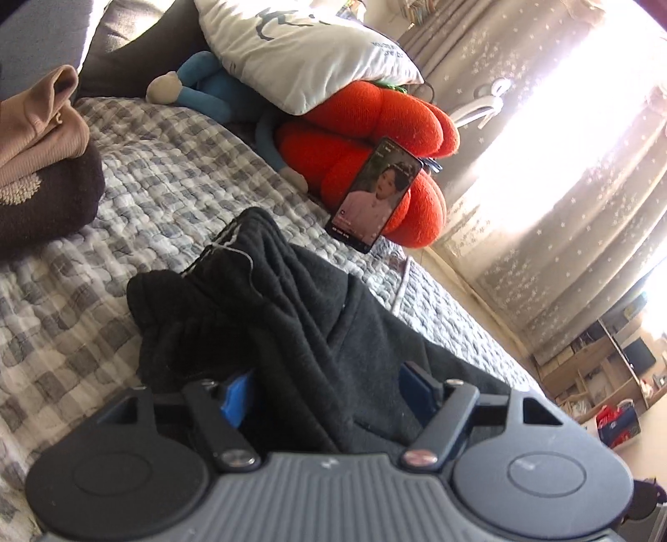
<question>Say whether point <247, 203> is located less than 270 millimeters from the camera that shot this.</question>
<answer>No</answer>
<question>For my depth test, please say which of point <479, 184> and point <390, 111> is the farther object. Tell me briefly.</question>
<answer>point <479, 184></answer>
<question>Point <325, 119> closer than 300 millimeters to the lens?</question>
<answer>No</answer>
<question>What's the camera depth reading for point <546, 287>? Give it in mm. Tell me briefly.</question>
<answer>About 1909 millimeters.</answer>
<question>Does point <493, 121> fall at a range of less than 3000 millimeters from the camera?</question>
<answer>Yes</answer>
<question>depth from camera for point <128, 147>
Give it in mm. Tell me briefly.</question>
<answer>298 millimeters, roughly.</answer>
